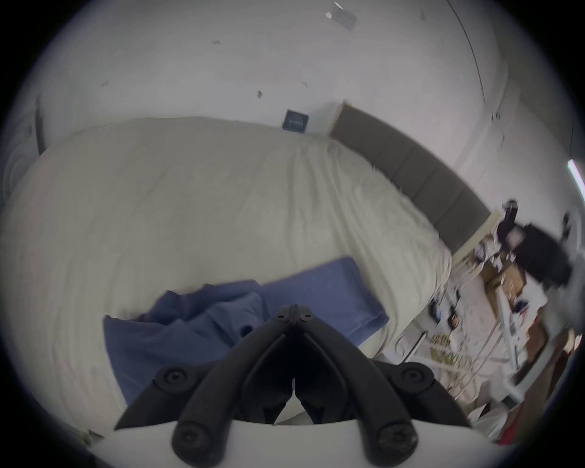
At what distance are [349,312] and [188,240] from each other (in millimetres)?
300

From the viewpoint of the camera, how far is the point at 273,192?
416 mm

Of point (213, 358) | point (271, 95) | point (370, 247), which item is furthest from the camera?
point (271, 95)

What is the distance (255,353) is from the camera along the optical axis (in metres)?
0.062

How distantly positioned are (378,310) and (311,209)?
277 mm

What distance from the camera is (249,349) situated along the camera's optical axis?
64 millimetres

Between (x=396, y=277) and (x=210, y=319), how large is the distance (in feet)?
1.354

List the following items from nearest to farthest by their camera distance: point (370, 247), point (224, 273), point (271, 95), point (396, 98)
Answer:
1. point (224, 273)
2. point (370, 247)
3. point (271, 95)
4. point (396, 98)

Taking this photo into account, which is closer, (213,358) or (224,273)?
(213,358)

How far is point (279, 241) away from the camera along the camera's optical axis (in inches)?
12.89

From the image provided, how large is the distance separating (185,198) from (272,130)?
731 mm

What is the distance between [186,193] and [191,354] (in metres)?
0.301

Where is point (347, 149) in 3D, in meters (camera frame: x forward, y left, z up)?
(0.964, -0.341, 0.532)

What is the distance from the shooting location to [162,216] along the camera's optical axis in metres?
0.257

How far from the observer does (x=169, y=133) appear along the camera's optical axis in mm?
481

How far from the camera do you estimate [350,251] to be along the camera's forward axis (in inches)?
14.91

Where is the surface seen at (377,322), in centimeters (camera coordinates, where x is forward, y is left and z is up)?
(27.5, -16.0, -16.6)

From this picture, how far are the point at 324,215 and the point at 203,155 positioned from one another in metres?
0.385

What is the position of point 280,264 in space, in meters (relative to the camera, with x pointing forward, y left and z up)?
(0.295, 0.022, -0.050)

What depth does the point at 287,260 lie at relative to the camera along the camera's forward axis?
12.03 inches

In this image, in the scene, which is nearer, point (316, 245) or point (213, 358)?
point (213, 358)

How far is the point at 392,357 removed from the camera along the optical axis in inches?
28.46

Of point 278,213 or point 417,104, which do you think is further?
point 417,104
